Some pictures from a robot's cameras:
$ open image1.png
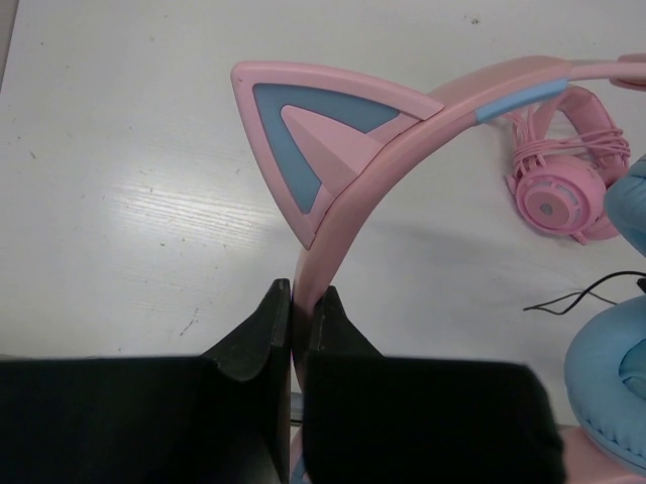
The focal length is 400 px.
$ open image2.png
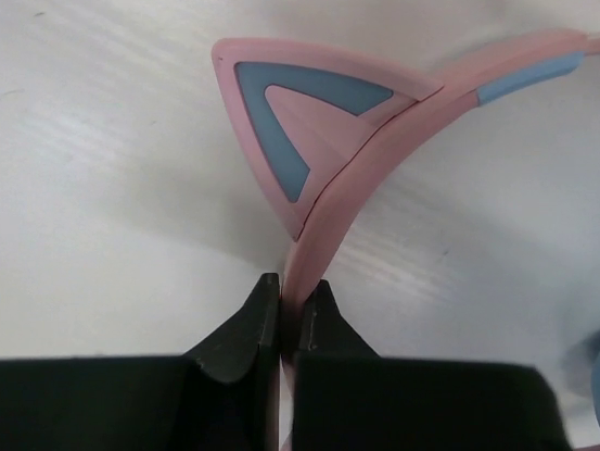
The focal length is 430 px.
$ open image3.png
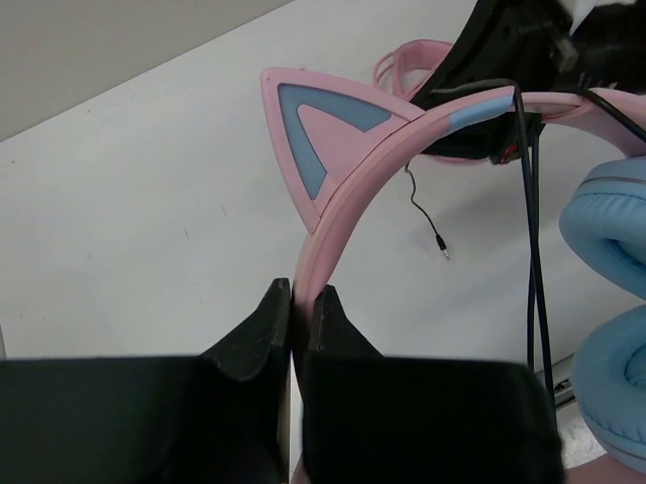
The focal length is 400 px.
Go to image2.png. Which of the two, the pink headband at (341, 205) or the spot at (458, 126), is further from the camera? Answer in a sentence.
Between the pink headband at (341, 205) and the spot at (458, 126), the more distant from the lens is the spot at (458, 126).
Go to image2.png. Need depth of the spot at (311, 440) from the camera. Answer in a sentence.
The spot at (311, 440) sits 3.0 cm from the camera.
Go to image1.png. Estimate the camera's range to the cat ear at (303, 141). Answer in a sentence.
From where the picture was taken, the cat ear at (303, 141) is about 10.8 cm away.
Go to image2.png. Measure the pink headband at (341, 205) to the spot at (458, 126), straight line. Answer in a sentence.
As the crow flies, the pink headband at (341, 205) to the spot at (458, 126) is 5.7 cm.
